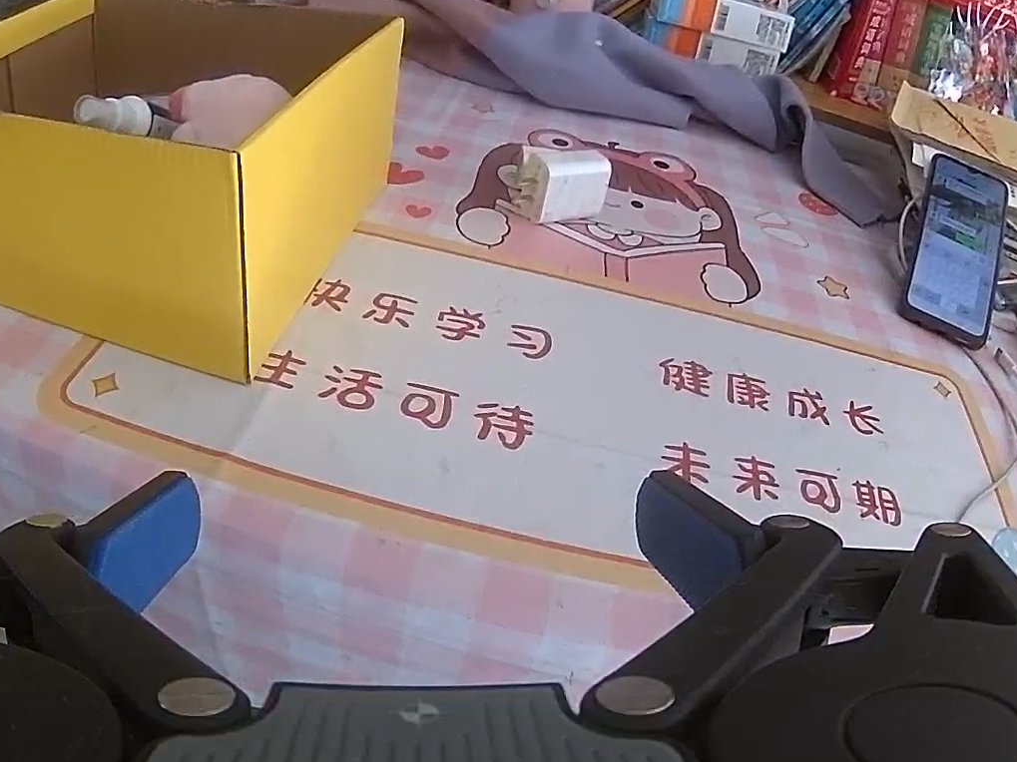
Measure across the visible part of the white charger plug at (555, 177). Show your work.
Physical size: about 4.9 cm
Edge pixels: (551, 223), (558, 149)
Apparent size = sqrt((558 - 551)^2 + (223 - 149)^2) = 74 px
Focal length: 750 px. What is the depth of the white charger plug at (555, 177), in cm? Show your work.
Depth = focal length * physical size / apparent size = 750 * 4.9 / 74 = 49.7 cm
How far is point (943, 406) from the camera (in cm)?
37.6
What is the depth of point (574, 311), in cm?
41.5
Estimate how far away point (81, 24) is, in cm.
47.1
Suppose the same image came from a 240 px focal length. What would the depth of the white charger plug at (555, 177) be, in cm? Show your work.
Depth = focal length * physical size / apparent size = 240 * 4.9 / 74 = 15.9 cm
